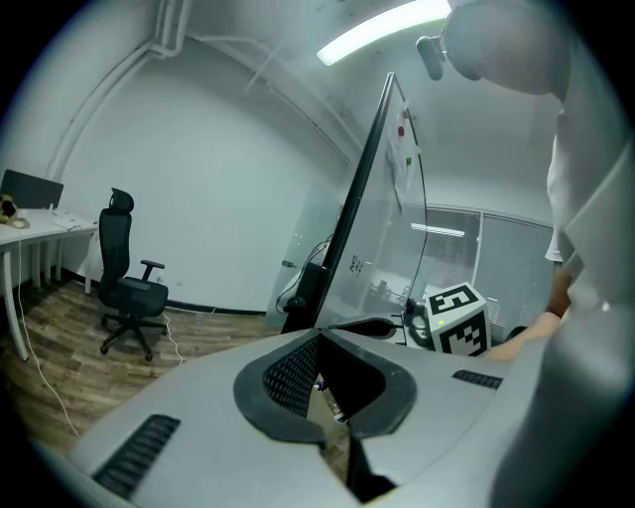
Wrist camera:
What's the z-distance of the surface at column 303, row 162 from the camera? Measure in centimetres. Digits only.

223.7

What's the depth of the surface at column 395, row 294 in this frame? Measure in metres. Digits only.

0.598

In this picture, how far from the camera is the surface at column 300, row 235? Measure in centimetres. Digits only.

249.6

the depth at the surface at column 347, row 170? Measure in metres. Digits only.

2.933

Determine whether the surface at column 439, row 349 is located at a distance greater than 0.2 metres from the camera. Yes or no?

No

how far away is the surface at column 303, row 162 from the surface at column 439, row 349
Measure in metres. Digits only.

2.707

